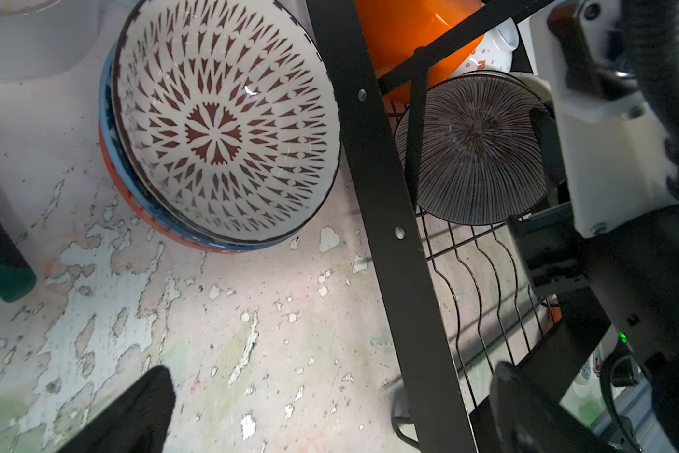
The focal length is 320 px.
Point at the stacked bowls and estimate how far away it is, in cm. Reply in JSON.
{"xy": [223, 113], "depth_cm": 18.9}
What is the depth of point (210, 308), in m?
0.20
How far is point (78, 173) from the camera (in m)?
0.18
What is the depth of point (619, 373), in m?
0.40
